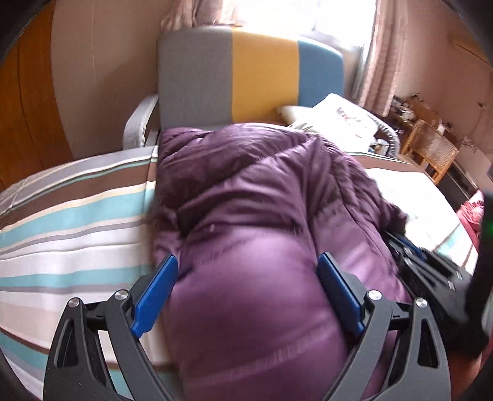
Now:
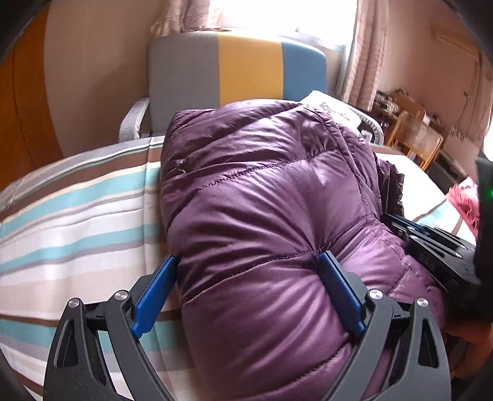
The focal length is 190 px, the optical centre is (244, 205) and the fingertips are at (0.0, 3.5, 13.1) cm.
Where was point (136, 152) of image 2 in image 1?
[137, 165]
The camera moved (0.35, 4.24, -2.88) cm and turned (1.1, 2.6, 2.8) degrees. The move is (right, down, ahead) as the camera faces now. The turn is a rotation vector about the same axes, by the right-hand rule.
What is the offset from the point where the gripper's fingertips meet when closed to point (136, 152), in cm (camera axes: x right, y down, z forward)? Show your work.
Match in image 1: (137, 165)
Lens distortion: too large to triangulate
Depth ≈ 27.7 cm
Right of the camera ≈ -18.4 cm
Down from the camera ≈ -9.0 cm
Offset = (right, down, depth) - fingertips = (-18.4, -9.0, 27.7) - (0.0, 3.5, 13.1) = (-18.4, -12.5, 14.6) cm
Between the fingers? no
